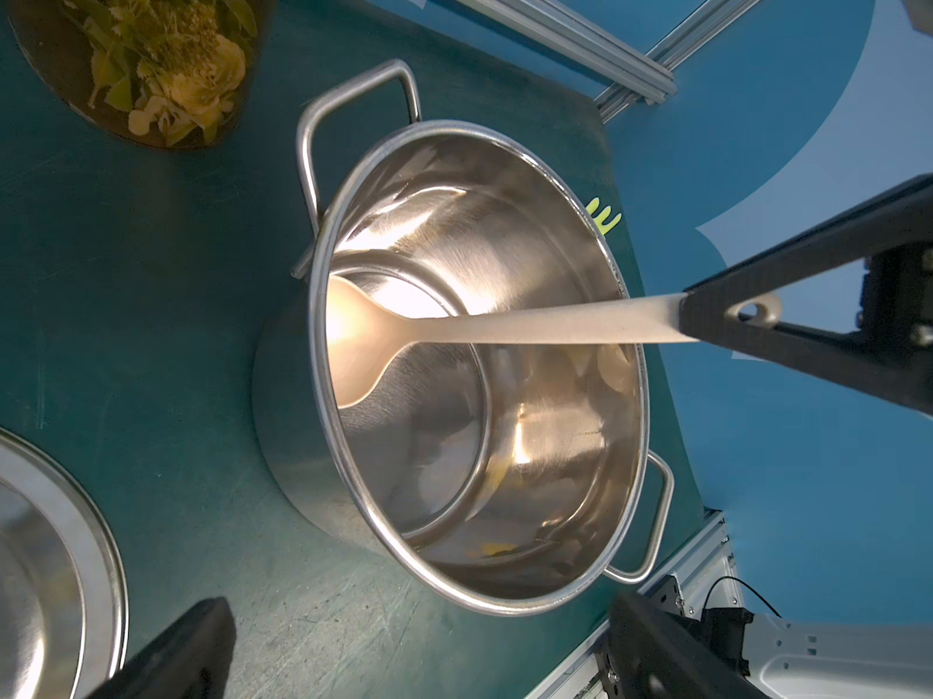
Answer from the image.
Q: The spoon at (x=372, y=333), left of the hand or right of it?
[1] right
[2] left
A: 2
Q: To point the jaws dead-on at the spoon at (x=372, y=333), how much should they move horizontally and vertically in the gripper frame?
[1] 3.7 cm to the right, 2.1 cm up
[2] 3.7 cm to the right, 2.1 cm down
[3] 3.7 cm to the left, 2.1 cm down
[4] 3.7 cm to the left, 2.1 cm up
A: 3
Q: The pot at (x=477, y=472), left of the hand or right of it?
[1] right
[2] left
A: 1
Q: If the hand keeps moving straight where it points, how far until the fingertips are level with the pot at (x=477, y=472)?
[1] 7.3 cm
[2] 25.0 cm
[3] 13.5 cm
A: 2
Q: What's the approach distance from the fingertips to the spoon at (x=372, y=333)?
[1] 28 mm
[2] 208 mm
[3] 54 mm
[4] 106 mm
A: 2
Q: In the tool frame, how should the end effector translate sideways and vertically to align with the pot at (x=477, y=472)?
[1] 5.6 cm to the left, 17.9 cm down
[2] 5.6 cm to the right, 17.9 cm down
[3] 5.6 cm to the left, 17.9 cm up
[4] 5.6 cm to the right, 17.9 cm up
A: 2
